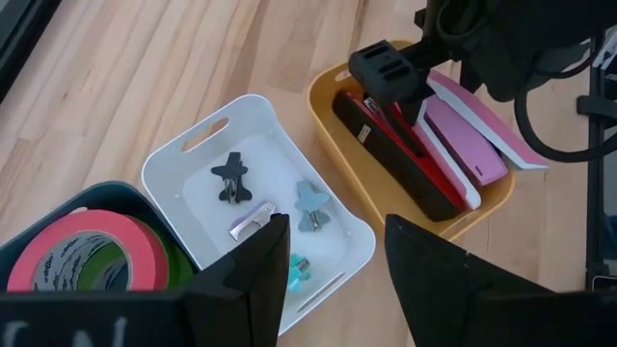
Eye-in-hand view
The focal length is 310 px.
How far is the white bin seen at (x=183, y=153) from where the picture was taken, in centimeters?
31.2 cm, roughly.
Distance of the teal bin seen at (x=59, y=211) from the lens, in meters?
I'd estimate 0.267 m.
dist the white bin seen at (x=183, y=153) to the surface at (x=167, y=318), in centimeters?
About 30.1 cm, straight-line.
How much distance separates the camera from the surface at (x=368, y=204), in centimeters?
29.8 cm or so.
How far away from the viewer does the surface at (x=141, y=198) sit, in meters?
It's about 0.277 m away.
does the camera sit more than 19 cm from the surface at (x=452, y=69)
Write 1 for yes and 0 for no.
1
